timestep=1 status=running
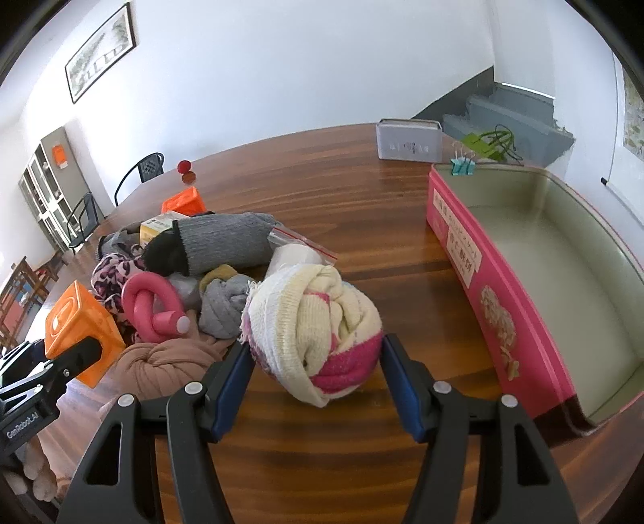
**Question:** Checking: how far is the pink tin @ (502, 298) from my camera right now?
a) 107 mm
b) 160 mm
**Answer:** a)

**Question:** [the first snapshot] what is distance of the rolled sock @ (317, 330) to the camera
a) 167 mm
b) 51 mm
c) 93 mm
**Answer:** c)

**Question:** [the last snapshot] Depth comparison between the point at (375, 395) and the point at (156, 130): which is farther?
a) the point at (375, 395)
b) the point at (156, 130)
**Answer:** b)

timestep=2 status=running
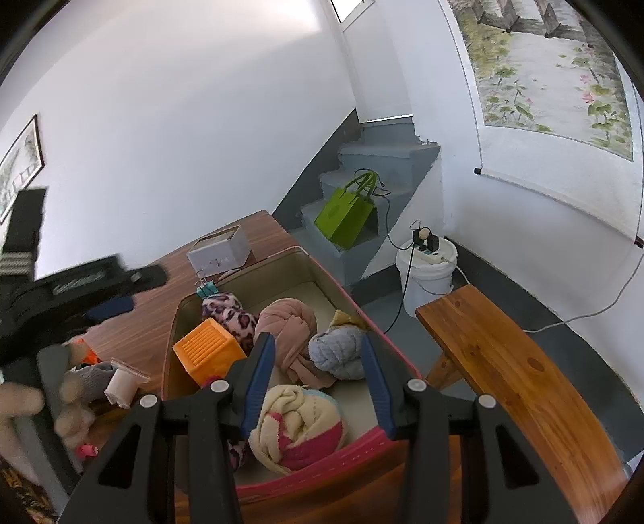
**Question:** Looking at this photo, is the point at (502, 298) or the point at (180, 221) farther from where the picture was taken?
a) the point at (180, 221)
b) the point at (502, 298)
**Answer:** a)

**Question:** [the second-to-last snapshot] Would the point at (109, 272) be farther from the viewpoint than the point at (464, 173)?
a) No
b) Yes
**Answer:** a)

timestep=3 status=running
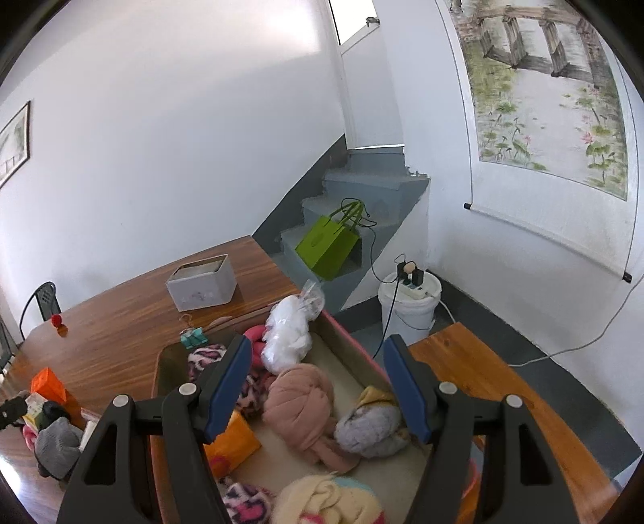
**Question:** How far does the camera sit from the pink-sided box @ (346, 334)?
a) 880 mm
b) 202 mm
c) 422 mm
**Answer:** b)

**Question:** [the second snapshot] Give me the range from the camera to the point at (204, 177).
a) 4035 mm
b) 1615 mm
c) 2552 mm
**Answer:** b)

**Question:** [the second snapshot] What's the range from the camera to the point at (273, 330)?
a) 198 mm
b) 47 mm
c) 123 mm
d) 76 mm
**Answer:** a)

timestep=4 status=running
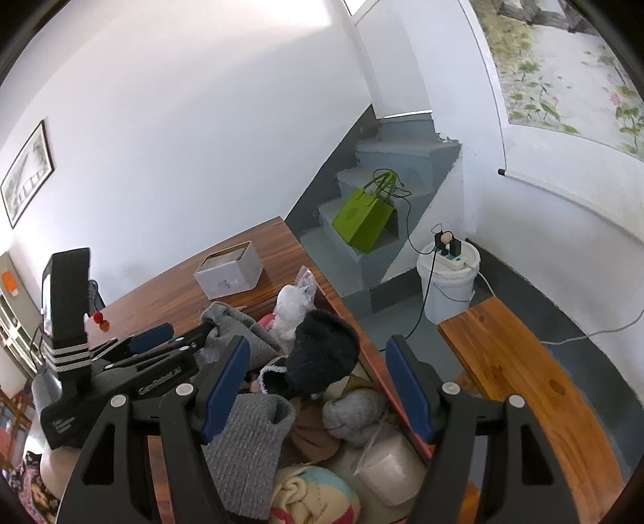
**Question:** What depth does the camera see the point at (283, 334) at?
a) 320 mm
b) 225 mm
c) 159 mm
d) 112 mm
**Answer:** b)

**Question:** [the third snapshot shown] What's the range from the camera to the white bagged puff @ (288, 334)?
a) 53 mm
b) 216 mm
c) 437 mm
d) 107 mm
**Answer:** b)

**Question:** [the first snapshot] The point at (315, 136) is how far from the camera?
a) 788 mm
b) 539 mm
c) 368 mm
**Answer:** b)

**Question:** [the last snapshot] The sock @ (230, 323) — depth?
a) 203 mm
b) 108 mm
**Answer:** a)

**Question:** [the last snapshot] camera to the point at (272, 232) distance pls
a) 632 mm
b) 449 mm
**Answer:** a)

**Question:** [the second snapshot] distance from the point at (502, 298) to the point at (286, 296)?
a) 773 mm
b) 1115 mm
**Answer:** b)

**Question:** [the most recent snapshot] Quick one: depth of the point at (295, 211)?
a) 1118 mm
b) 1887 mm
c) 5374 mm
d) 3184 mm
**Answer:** b)

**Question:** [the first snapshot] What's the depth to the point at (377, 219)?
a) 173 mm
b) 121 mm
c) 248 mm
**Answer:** c)

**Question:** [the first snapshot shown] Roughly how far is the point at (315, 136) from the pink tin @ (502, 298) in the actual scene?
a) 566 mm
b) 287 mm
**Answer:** a)

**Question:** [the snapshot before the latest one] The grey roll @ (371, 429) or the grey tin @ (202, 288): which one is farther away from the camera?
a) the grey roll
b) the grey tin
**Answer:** b)

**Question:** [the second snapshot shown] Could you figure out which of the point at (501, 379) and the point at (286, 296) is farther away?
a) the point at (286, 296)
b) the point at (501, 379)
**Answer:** b)

